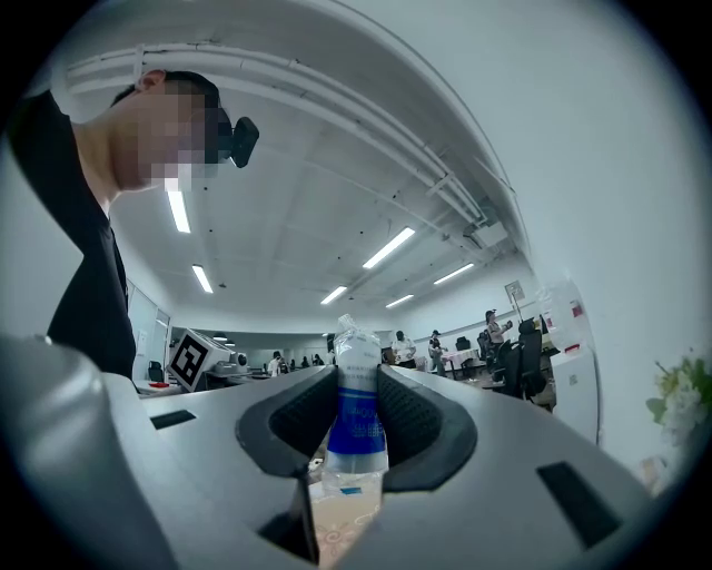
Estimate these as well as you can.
**Need to know the nearer one: point 488,308 or the bottle near 356,414.
[A] the bottle near 356,414 [B] point 488,308**
[A] the bottle near 356,414

**Need to know the nearer one: point 274,245 or point 366,207.
[A] point 274,245 [B] point 366,207**
[B] point 366,207

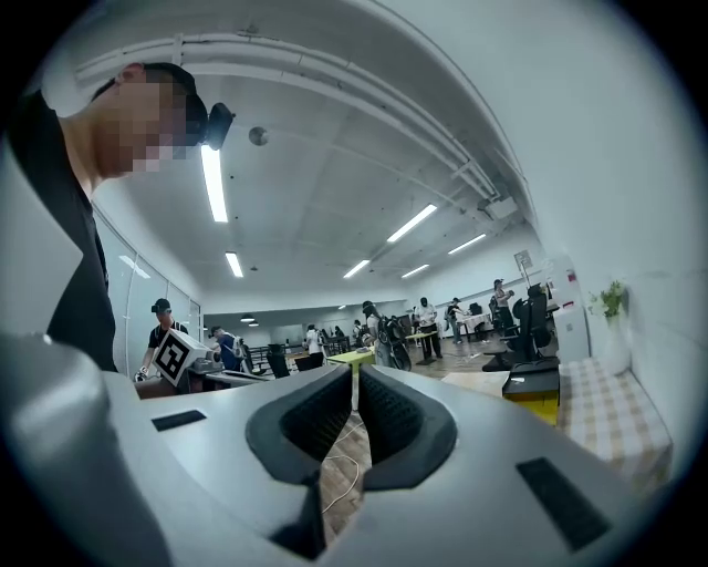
**Need to know the nearer one: point 408,238 or point 467,157.
[A] point 408,238 [B] point 467,157**
[B] point 467,157

**Need to know the nearer one: point 404,191 or point 216,300.
[A] point 404,191 [B] point 216,300**
[A] point 404,191

